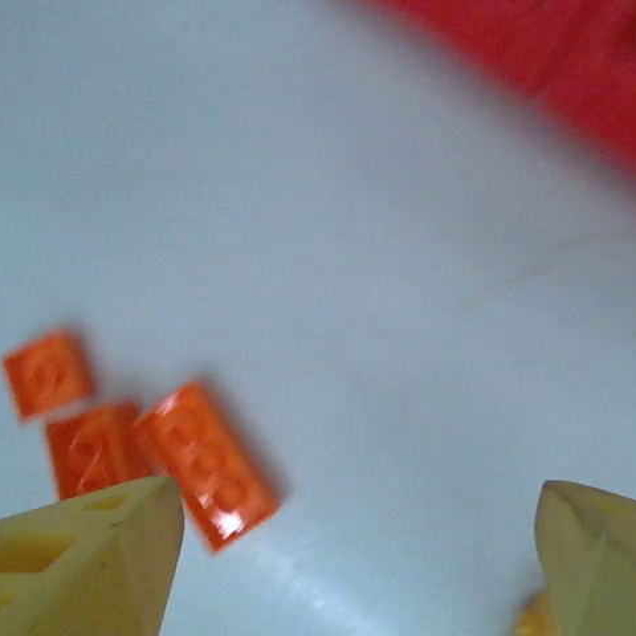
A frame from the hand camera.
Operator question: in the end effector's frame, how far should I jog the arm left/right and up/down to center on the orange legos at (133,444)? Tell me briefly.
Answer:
It's 94 mm to the left and 72 mm down.
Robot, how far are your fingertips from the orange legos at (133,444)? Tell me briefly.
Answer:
Roughly 155 mm.
